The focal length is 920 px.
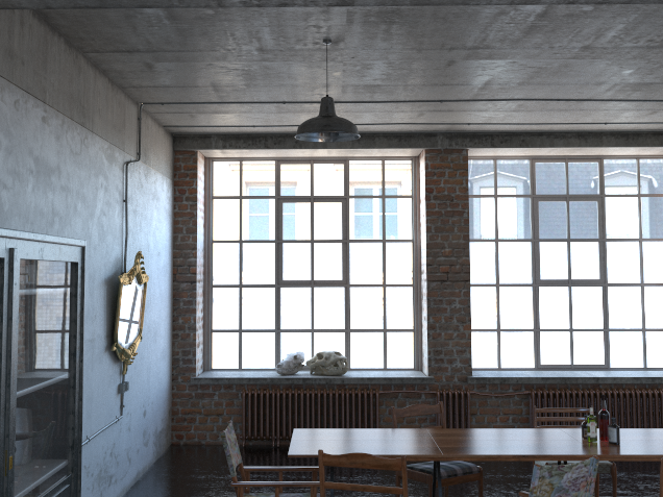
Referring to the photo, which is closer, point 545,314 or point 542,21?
point 542,21

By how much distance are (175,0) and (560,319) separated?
363 inches

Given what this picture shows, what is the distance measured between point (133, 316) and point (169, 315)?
2445 millimetres

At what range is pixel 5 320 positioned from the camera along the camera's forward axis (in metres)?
3.98

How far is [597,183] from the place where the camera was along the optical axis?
12.6m

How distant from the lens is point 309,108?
9.94m

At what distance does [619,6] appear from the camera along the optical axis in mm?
6205

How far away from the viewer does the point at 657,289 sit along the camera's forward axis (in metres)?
12.5

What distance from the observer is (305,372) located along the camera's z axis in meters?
12.2

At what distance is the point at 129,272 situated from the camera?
28.5 feet

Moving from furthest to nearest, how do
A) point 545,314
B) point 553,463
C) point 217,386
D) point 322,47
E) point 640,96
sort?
1. point 545,314
2. point 217,386
3. point 640,96
4. point 553,463
5. point 322,47

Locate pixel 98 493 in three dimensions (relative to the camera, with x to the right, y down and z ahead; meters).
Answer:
(-2.00, 2.09, 8.02)

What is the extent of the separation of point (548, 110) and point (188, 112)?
13.1ft

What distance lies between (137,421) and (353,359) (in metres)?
3.71

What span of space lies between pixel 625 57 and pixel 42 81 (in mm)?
4696

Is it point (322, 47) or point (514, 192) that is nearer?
point (322, 47)

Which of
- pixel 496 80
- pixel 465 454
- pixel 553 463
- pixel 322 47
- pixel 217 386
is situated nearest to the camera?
pixel 465 454

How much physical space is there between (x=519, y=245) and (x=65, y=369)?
8.58 meters

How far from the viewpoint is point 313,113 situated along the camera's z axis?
402 inches

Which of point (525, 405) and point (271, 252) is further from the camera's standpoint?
point (271, 252)

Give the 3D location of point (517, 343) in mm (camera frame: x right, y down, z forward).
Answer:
(2484, 1260, 12514)

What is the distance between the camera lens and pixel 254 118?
10.5m

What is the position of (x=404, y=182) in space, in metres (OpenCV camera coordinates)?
(1.00, -0.90, 12.58)
